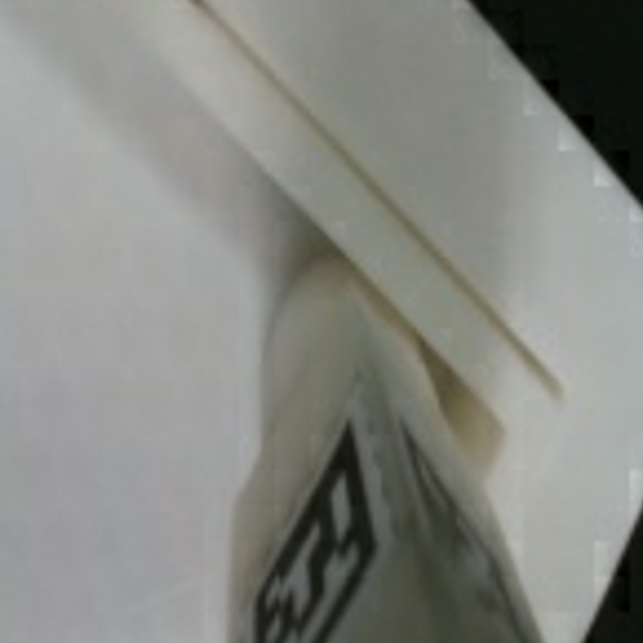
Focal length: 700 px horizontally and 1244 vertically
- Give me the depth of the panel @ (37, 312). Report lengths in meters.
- Maybe 0.137 meters.
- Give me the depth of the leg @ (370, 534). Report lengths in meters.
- Maybe 0.077 meters.
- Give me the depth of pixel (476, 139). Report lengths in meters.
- Maybe 0.110 meters.
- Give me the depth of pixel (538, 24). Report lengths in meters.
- Maybe 0.136 meters.
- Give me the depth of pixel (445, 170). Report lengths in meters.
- Maybe 0.111 meters.
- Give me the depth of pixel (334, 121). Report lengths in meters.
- Maybe 0.109 meters.
